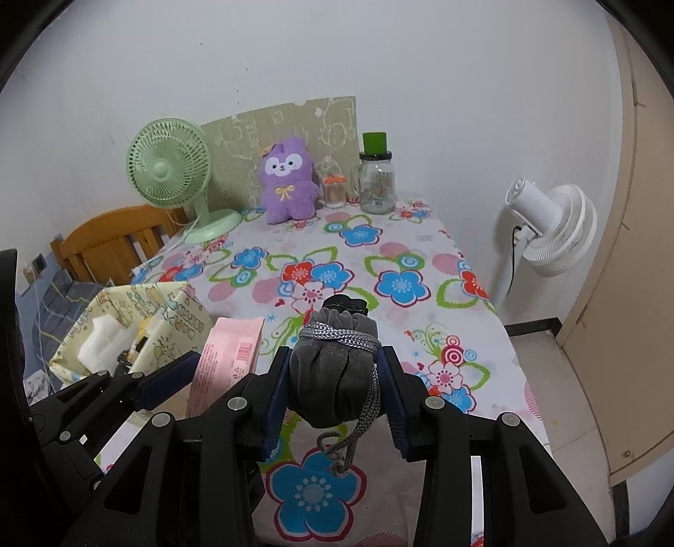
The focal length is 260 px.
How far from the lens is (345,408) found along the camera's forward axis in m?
0.10

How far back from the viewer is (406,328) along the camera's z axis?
1.005 ft

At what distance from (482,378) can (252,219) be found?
2.034 feet

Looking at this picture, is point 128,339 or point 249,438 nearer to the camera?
point 249,438

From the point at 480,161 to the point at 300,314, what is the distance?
665 millimetres

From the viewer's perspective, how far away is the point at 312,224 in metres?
0.56

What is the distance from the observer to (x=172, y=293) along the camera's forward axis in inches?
10.53

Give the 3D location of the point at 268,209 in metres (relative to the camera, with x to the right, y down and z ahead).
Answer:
(-0.155, -0.187, 0.579)

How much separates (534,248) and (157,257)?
1007mm

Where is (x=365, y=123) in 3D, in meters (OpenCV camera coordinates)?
(0.078, -0.423, 0.567)

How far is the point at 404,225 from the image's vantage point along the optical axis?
1.707ft

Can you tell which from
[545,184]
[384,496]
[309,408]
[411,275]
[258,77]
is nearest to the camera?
[309,408]

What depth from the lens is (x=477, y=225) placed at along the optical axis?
0.73 m

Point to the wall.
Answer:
(463,63)

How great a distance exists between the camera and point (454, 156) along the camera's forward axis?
60.0cm

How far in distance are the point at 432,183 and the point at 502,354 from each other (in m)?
0.56

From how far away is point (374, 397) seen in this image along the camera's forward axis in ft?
0.33

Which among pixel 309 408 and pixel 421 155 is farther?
pixel 421 155
